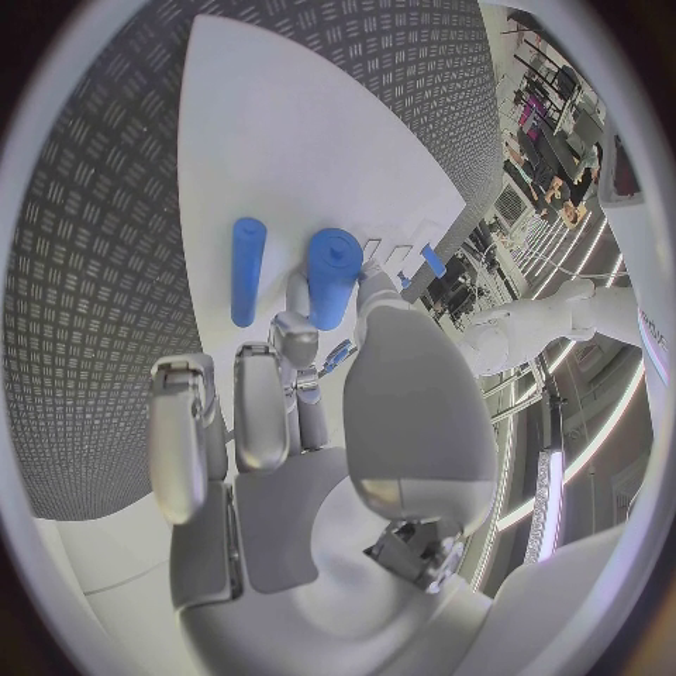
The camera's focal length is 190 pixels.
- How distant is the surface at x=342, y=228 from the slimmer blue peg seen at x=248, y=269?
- Approx. 74 millimeters
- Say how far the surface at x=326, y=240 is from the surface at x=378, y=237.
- Approx. 48 millimeters
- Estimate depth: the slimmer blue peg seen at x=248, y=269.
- Approx. 74 millimeters
